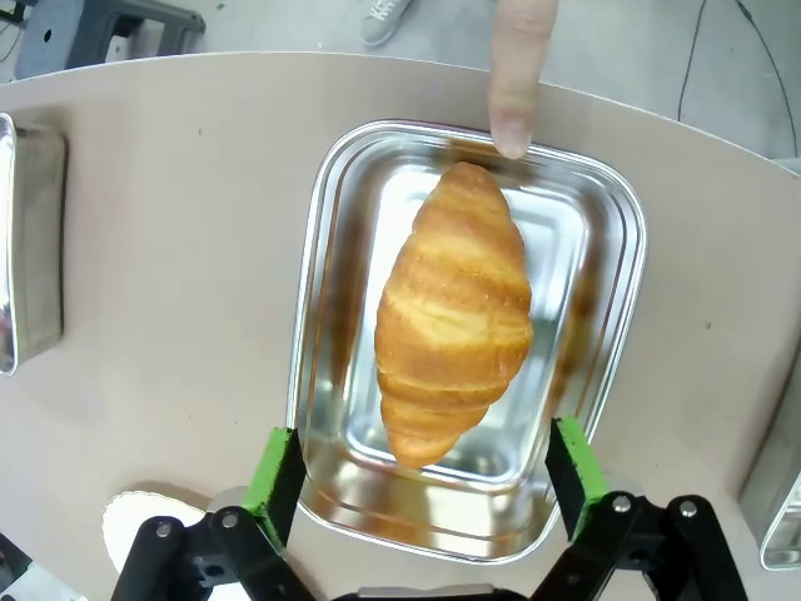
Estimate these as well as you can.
[request] Please report the distance between the lens and the container located at <610, 219>. Measure in inches.
[reply] 6.8
[request] Please report the distance between the lens and the bread located at <451, 317>. Measure in inches.
[reply] 7.0
[request] Could you tell me whether the bread located at <451, 317> would fit into a gap 5 in wide? Yes or no?
[reply] yes
